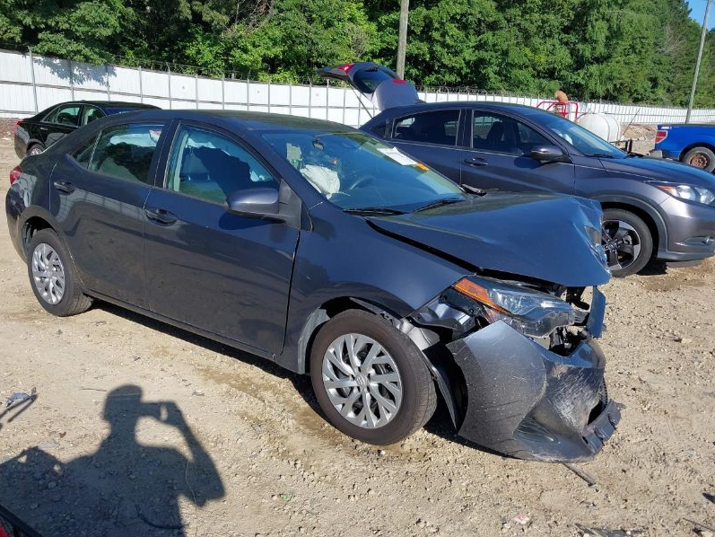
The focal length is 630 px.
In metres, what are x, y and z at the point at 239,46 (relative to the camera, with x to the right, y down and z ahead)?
(-5.65, -10.59, 29.87)

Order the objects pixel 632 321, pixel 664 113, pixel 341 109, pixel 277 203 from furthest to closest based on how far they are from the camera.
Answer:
pixel 664 113 > pixel 341 109 > pixel 632 321 > pixel 277 203

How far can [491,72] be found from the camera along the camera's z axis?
4114 centimetres

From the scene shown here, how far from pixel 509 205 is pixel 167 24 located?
99.4 feet

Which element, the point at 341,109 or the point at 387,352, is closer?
the point at 387,352

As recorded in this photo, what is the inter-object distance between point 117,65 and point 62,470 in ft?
79.3

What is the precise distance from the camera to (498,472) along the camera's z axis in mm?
3279

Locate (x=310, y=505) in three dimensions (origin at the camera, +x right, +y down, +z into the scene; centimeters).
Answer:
(-22, 112, 295)

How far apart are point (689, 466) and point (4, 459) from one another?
356 centimetres

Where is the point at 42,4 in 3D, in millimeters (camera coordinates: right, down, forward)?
(-11479, -9597, 22796)

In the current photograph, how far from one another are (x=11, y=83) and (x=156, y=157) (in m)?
20.5

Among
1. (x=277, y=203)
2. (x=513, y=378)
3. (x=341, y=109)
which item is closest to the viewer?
(x=513, y=378)

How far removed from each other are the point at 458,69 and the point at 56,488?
4009 cm

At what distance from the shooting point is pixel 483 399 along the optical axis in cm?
302

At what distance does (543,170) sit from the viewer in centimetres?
690

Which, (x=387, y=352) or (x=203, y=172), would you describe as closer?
(x=387, y=352)

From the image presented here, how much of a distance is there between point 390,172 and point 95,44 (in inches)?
921

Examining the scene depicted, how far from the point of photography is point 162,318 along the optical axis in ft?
14.1

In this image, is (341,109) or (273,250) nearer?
(273,250)

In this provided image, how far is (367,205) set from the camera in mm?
3746

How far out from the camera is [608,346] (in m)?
5.00

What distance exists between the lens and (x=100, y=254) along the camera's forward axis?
14.9 feet

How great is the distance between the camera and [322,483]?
3.11m
